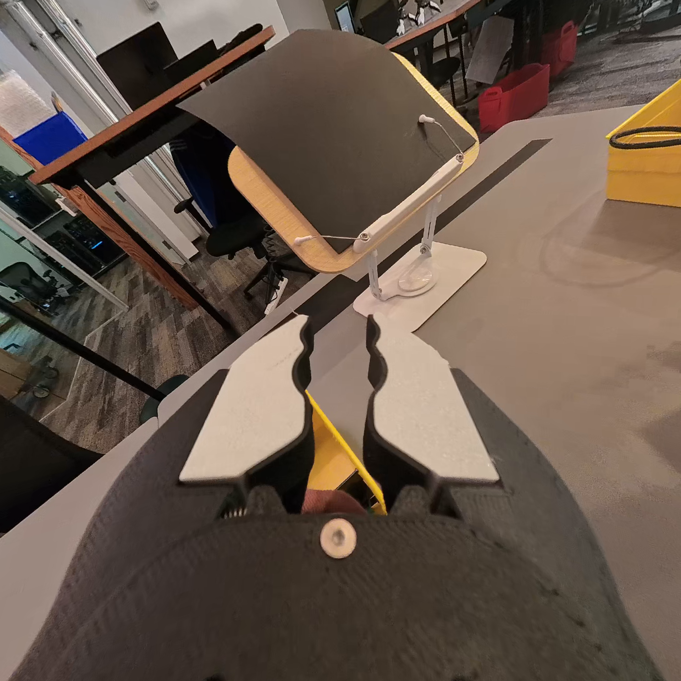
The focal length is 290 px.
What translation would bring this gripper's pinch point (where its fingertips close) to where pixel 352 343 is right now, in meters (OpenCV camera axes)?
(0.022, 0.017, 0.378)

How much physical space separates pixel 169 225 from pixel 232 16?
2549 millimetres

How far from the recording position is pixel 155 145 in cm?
130.1

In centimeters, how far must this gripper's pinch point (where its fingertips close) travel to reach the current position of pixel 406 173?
36.7

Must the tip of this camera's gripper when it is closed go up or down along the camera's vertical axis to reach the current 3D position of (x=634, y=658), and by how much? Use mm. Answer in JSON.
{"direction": "down", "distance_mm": 55}

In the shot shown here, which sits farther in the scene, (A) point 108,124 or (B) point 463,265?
(A) point 108,124

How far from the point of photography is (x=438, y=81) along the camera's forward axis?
7.509 ft

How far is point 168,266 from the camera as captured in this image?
176.9 centimetres

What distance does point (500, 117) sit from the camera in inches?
89.66

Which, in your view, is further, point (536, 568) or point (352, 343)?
point (352, 343)

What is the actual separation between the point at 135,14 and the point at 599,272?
4872 millimetres

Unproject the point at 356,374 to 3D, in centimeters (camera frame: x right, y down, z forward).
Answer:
(2.6, 5.6, 47.2)

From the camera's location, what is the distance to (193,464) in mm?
65

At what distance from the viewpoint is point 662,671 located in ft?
0.634

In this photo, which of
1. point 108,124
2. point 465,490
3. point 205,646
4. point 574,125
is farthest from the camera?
point 108,124

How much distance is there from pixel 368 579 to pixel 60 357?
4817 mm

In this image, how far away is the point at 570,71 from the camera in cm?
256.5

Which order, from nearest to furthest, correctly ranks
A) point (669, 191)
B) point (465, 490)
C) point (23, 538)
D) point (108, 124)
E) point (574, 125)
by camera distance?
point (465, 490)
point (669, 191)
point (23, 538)
point (574, 125)
point (108, 124)

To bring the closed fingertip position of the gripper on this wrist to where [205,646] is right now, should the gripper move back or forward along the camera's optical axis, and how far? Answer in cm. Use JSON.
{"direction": "back", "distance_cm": 10.4}

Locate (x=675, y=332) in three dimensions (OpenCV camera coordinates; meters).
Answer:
(0.370, -0.009, 0.316)

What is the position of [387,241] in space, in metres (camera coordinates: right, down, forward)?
(0.115, -0.241, 0.695)

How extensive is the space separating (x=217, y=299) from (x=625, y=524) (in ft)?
9.171

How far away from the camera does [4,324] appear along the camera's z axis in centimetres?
451.8

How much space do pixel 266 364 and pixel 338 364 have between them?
1.348 feet

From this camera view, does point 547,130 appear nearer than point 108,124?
Yes

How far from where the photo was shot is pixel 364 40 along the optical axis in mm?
458

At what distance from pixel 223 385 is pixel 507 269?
519mm
